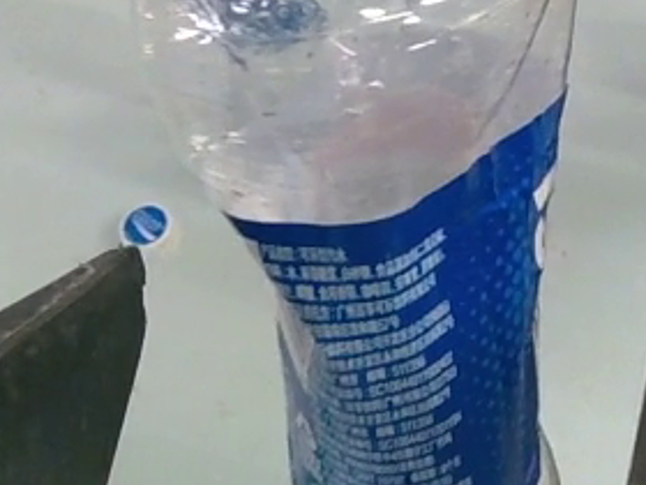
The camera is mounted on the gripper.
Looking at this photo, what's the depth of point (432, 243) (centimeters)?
Point (432, 243) sits about 12.6 cm away.
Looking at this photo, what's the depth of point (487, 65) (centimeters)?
Point (487, 65) sits about 11.8 cm away.
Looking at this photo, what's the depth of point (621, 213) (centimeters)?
Point (621, 213) sits about 48.9 cm away.
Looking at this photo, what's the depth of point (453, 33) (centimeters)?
Point (453, 33) sits about 11.7 cm away.
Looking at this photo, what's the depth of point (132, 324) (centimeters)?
Point (132, 324) sits about 15.0 cm away.
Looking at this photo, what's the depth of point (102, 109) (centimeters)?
Point (102, 109) sits about 57.2 cm away.
